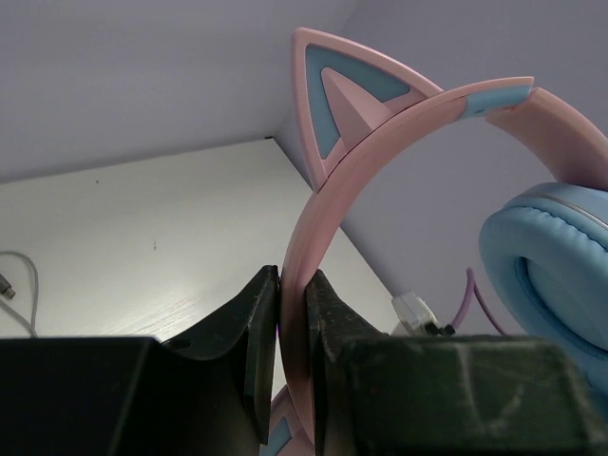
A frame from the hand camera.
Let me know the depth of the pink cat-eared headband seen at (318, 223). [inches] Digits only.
4.8
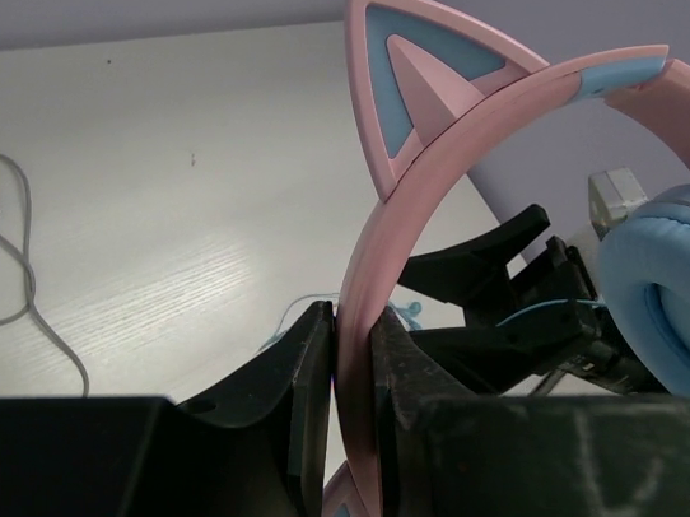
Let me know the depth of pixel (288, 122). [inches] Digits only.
28.7
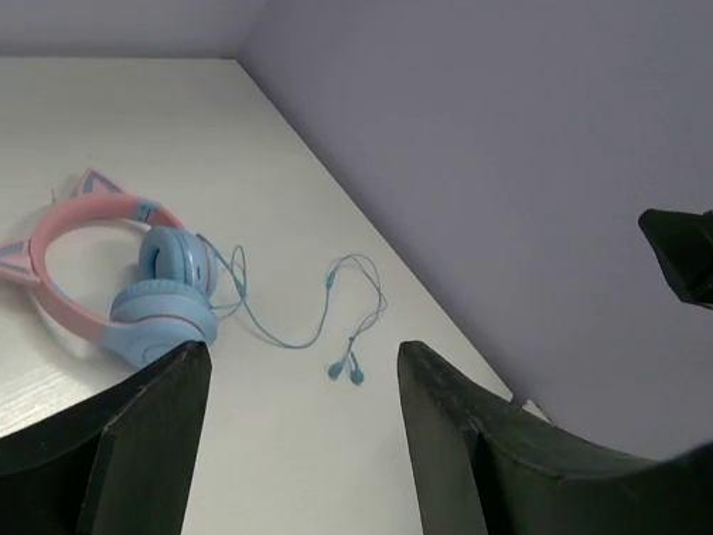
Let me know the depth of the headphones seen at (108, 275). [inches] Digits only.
19.9
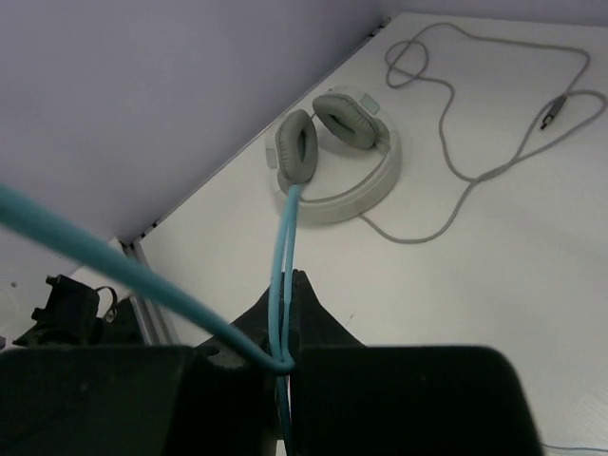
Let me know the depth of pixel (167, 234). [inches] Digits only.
26.3
